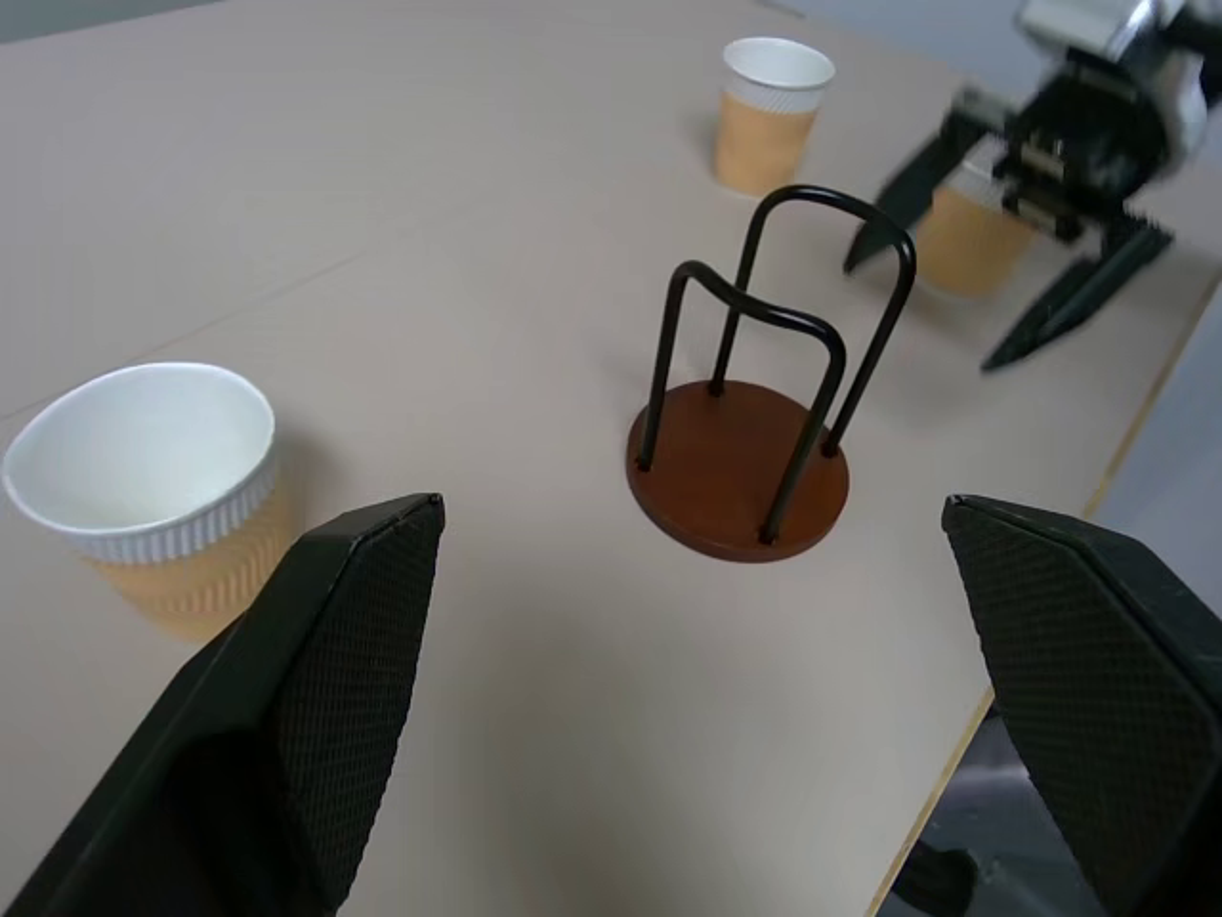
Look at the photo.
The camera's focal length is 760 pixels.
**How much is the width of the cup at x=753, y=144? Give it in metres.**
Just about 0.060 metres.

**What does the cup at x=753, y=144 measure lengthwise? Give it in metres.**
That's around 0.101 metres.

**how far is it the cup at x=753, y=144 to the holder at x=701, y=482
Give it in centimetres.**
Around 26.7 centimetres.

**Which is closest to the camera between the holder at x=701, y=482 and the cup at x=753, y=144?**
The holder, by the look of it.

